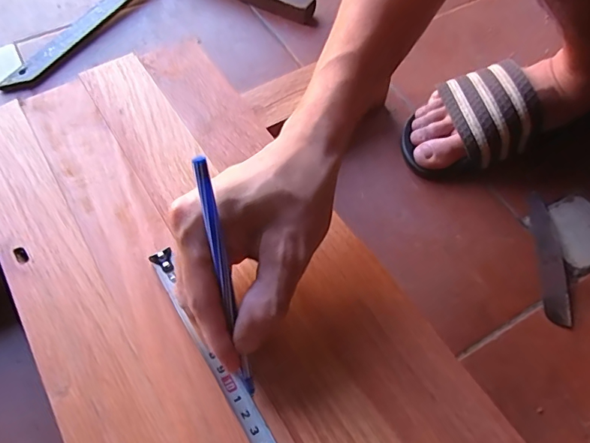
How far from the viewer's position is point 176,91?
395 mm

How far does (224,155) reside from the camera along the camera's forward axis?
36.1cm

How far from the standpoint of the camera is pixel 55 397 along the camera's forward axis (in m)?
0.267

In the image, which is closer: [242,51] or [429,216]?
[429,216]

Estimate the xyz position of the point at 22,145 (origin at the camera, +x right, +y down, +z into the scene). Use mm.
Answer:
(-220, -61, 363)

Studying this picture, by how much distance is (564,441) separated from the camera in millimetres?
353

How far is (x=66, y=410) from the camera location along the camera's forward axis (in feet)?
0.862

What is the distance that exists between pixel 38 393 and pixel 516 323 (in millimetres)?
410

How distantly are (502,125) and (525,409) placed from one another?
0.858 ft

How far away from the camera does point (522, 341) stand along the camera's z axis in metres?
0.393

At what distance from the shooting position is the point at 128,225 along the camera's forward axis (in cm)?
32.9

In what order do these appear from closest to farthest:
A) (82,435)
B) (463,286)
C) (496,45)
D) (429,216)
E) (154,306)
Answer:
(82,435), (154,306), (463,286), (429,216), (496,45)

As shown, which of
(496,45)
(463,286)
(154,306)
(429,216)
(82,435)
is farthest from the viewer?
(496,45)

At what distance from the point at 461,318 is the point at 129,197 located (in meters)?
0.300

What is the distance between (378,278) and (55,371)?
20.9 centimetres

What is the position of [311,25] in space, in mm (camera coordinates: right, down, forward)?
(23, -266, 615)

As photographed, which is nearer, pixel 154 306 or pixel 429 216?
pixel 154 306

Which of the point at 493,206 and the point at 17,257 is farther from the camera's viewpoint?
the point at 493,206

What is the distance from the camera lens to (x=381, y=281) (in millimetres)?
298

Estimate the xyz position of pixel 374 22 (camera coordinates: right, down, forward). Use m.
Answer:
(0.051, -0.126, 0.287)

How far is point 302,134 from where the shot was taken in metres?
0.254

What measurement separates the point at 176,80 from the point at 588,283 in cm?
42.2

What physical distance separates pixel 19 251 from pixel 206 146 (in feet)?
0.505
